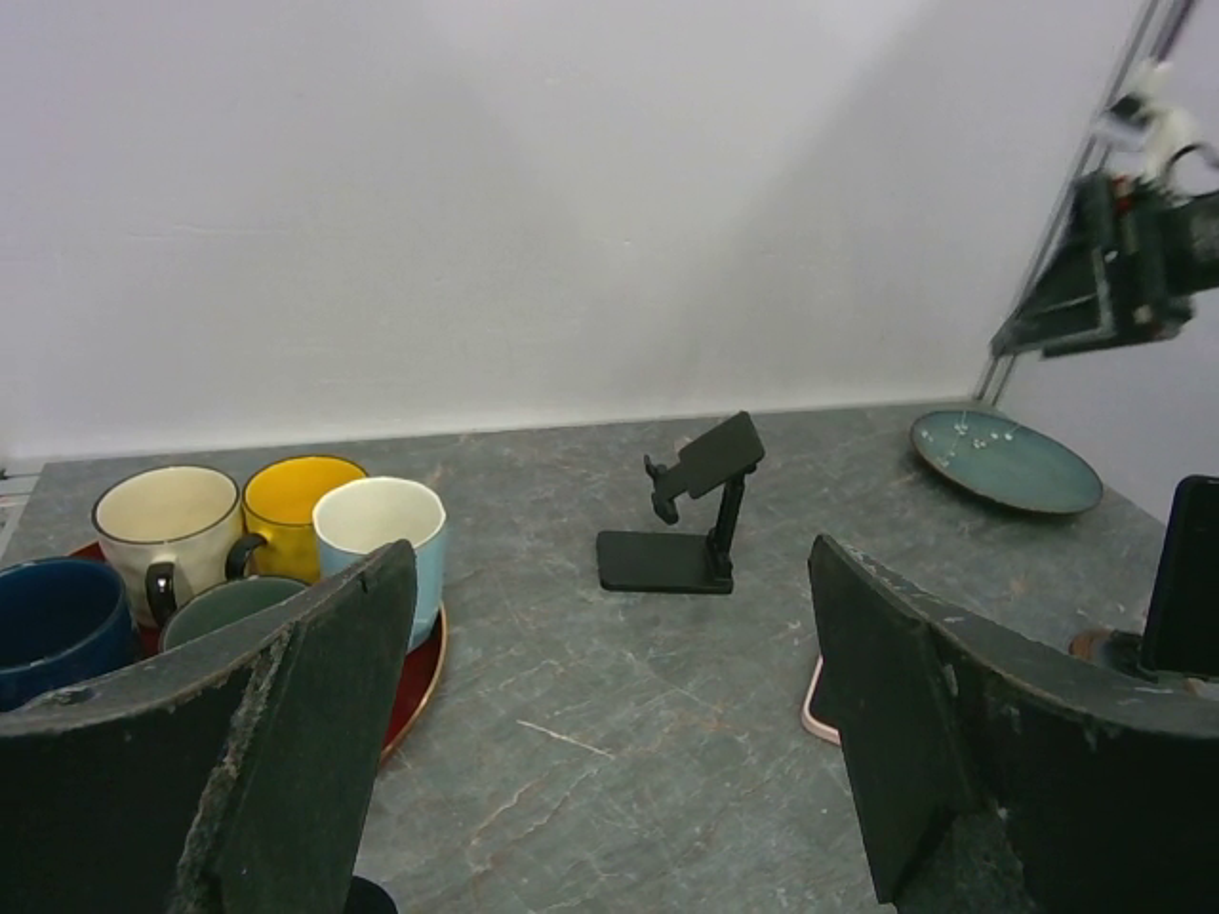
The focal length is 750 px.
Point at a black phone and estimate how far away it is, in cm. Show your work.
Pixel: (1183, 619)
Opposite edges: (1179, 486), (1179, 673)
Apparent span = 673 - 486 = 187 px
Physical span ≈ 13.9 cm
Depth = focal length * physical span / apparent span = 750 * 13.9 / 187 = 55.7 cm
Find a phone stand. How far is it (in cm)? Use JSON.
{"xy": [640, 562], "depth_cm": 64.2}
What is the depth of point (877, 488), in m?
0.81
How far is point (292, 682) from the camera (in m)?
0.09
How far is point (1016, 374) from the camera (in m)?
1.04
